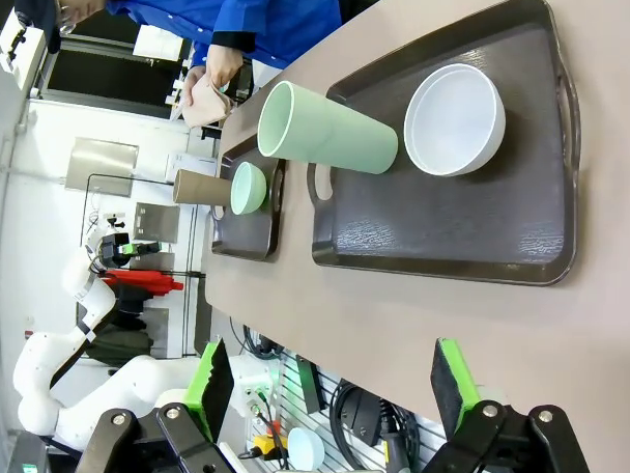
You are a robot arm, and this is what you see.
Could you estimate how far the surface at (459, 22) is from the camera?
Estimated at 0.355 m.
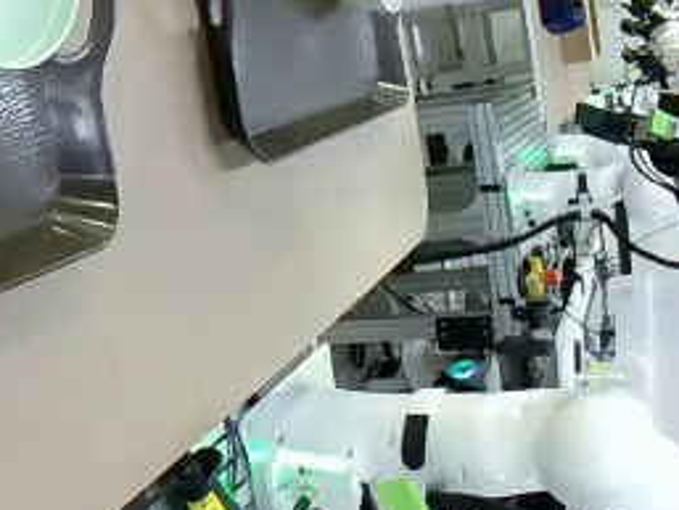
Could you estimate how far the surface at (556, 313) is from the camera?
Estimated at 2.679 m.
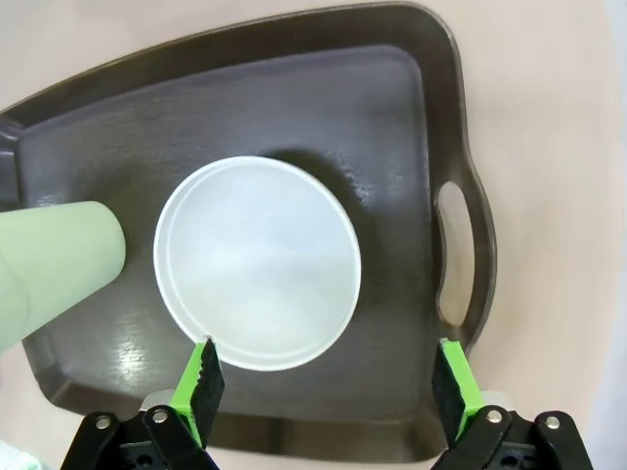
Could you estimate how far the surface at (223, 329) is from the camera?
Estimated at 0.224 m.
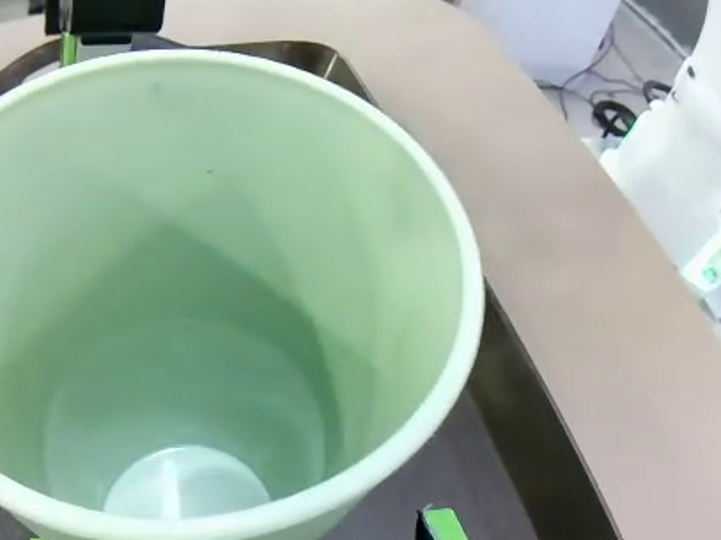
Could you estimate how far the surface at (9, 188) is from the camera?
Estimated at 0.109 m.
